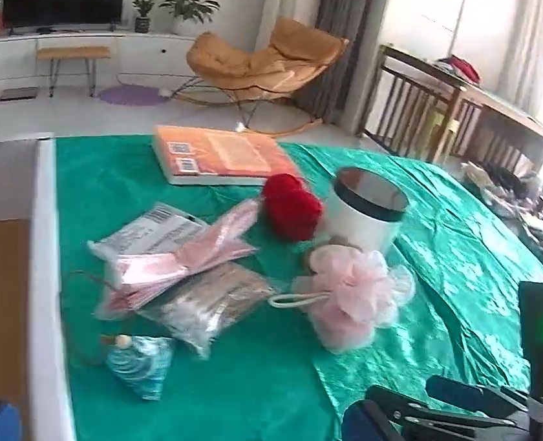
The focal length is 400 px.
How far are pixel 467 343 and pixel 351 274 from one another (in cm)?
20.7

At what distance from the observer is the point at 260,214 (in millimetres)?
516

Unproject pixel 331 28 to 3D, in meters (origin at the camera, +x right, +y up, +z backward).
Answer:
(0.499, 1.397, -2.641)

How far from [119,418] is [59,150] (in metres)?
0.447

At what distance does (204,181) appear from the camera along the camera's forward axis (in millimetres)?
538

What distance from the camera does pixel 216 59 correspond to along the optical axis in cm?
215.4

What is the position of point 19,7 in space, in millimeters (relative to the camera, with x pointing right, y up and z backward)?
(-1591, 1598, -2082)

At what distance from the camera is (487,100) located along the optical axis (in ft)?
6.809

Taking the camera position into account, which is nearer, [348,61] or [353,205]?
[353,205]

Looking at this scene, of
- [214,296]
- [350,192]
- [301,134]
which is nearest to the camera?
[214,296]

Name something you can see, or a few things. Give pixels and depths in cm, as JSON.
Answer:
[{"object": "black lid", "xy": [370, 208], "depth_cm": 36.9}, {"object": "pink wrapped packet", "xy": [174, 267], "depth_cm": 32.8}, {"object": "white box", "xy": [44, 299], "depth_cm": 19.3}, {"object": "small blue pouch", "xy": [141, 367], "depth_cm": 24.6}, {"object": "pink bath pouf", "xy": [351, 296], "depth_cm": 33.1}, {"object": "orange book", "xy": [222, 154], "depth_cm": 58.5}]

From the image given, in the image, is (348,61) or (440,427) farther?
(348,61)

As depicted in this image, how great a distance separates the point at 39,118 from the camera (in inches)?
75.36

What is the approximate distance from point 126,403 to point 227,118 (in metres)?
2.243

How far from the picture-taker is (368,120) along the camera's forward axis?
270.6 cm

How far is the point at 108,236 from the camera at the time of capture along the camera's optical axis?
1.309 ft

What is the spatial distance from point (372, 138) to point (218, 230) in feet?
8.265

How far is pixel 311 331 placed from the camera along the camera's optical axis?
36.4 cm
